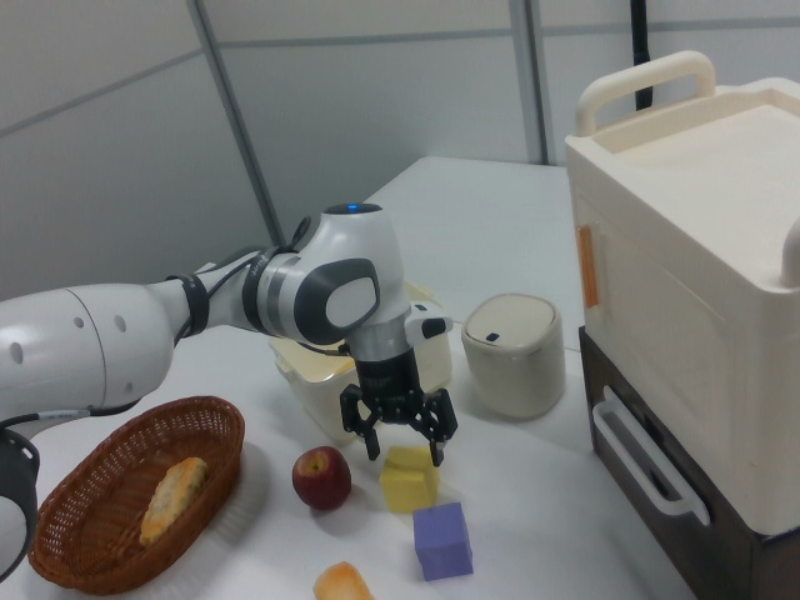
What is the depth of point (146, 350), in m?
0.631
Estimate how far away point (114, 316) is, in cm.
61.7
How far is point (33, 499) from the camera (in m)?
0.542
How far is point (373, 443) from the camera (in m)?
0.996
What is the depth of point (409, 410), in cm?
93.5
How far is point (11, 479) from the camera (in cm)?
52.9
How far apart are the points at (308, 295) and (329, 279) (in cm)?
2.8
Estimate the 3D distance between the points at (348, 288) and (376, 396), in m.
0.177
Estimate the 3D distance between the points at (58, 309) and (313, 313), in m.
0.253
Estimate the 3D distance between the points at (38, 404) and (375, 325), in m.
0.382
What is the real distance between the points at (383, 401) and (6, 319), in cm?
47.5
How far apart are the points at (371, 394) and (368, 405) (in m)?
0.049
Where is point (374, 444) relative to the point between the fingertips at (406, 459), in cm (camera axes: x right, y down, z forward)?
-4.3, -1.7, 1.2
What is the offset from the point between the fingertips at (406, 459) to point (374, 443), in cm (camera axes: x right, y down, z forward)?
-4.3, -1.9, 1.2
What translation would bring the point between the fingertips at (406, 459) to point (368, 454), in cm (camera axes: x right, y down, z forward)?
-5.1, -0.5, 0.8
